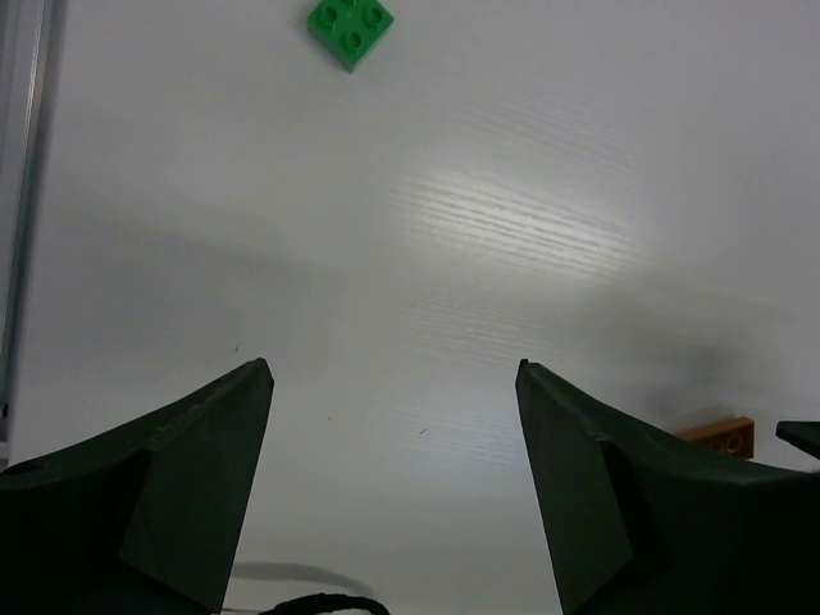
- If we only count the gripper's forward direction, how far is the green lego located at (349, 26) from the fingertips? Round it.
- 19 cm
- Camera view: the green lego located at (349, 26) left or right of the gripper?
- Left
